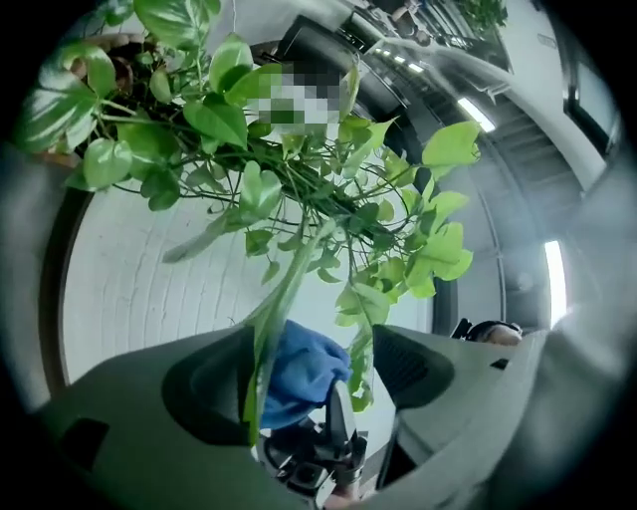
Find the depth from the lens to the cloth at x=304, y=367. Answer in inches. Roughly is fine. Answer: around 5 in
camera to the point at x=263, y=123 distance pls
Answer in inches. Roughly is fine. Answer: around 11 in
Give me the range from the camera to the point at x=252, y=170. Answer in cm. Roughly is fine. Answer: around 17 cm
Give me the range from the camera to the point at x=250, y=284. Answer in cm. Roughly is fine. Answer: around 60 cm
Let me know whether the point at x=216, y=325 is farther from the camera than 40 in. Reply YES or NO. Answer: NO
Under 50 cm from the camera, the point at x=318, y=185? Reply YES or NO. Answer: YES
